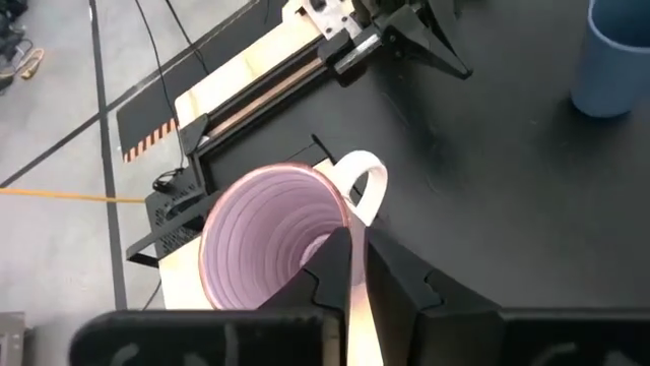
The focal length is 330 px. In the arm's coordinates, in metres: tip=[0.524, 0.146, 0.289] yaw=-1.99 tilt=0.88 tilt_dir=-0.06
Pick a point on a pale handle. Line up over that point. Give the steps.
Pale handle: at (360, 163)
Spot straight below the gripper: (445, 313)
Error right in the picture ~ -0.014 m
Error up in the picture ~ 0.063 m
Picture right, in the arm's axes = (cos(yaw), sin(yaw)) = (cos(-1.99), sin(-1.99)) = (-0.407, -0.913)
Picture up, in the arm's axes = (-sin(yaw), cos(yaw)) = (0.913, -0.407)
Move = error right * picture right + error up * picture up = -0.014 * (-0.407, -0.913) + 0.063 * (0.913, -0.407) = (0.063, -0.013) m
Goal = tip + move = (0.524, 0.146) + (0.063, -0.013) = (0.587, 0.133) m
Length of the move = sqrt(0.063**2 + (-0.013)**2) = 0.064 m
Lined up before moving (within 0.02 m)? 0.064 >= 0.02, so no
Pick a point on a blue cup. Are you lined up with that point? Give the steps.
Blue cup: at (612, 82)
Spot straight below the gripper: (445, 313)
Error right in the picture ~ 0.187 m
Error up in the picture ~ 0.189 m
Picture right, in the arm's axes = (cos(yaw), sin(yaw)) = (cos(-1.99), sin(-1.99)) = (-0.407, -0.913)
Picture up, in the arm's axes = (-sin(yaw), cos(yaw)) = (0.913, -0.407)
Move = error right * picture right + error up * picture up = 0.187 * (-0.407, -0.913) + 0.189 * (0.913, -0.407) = (0.096, -0.248) m
Goal = tip + move = (0.524, 0.146) + (0.096, -0.248) = (0.620, -0.102) m
Length of the move = sqrt(0.096**2 + (-0.248)**2) = 0.266 m
Lined up (within 0.02 m)? 0.266 >= 0.02, so no
